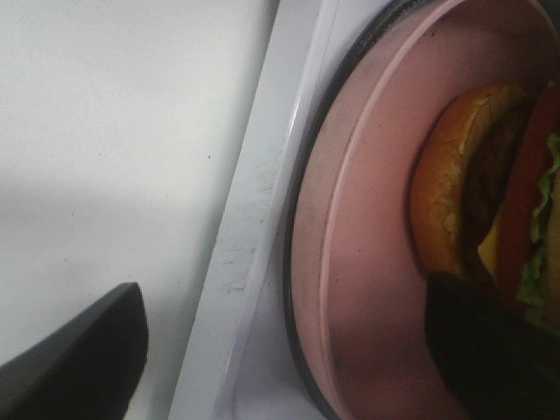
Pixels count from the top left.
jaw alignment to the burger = right 83 millimetres, up 8 millimetres
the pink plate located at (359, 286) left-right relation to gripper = right
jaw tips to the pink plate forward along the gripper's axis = 67 millimetres
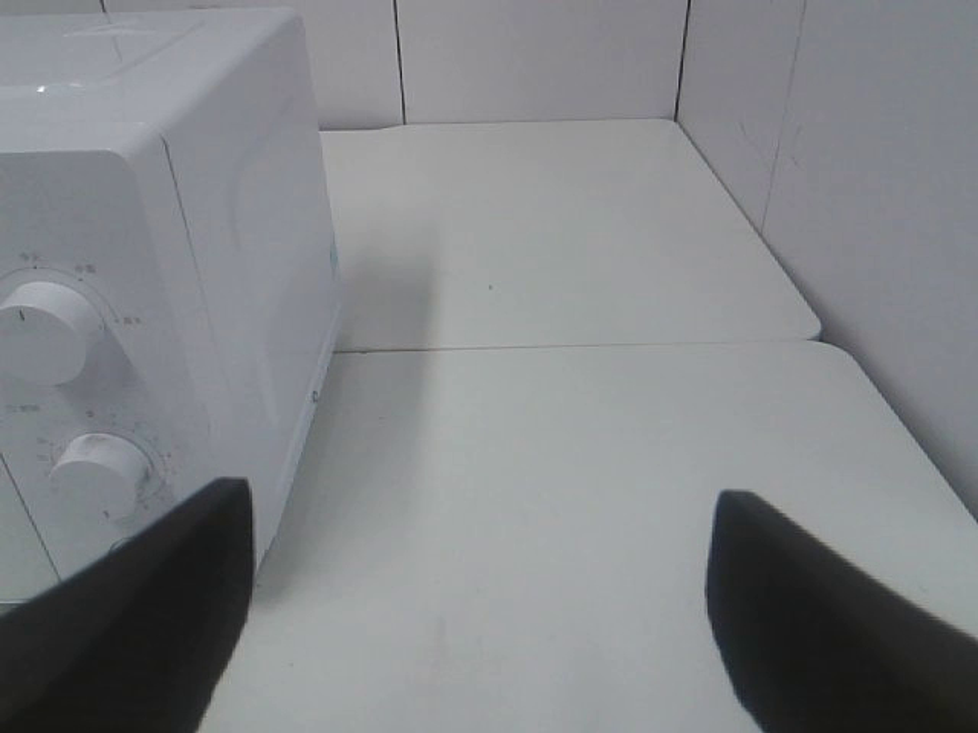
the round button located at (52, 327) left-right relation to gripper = left
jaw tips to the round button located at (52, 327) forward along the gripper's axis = 170 millimetres
